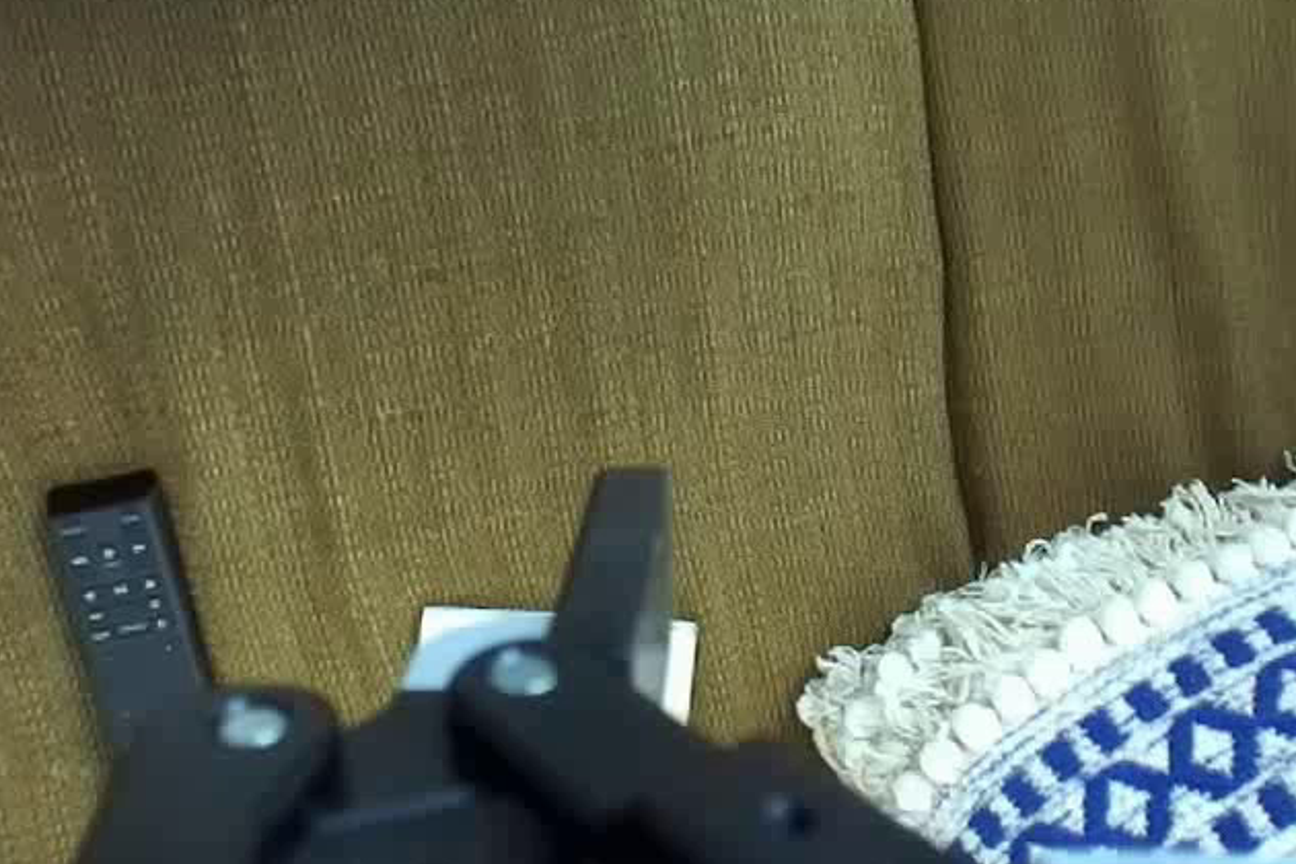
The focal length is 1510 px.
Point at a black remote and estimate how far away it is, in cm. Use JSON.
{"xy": [118, 566], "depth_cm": 64.1}
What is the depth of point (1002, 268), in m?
0.705
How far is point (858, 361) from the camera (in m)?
0.698
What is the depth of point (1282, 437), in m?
0.741
